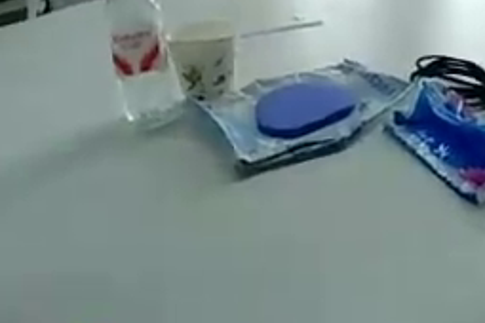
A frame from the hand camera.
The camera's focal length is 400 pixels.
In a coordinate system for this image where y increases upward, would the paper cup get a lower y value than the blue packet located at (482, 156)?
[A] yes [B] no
[B] no
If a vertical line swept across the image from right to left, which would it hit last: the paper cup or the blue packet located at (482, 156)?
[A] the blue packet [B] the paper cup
[B] the paper cup
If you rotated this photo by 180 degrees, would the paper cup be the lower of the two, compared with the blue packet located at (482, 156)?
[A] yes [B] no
[A] yes
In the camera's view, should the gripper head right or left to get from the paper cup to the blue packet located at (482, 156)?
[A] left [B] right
[B] right
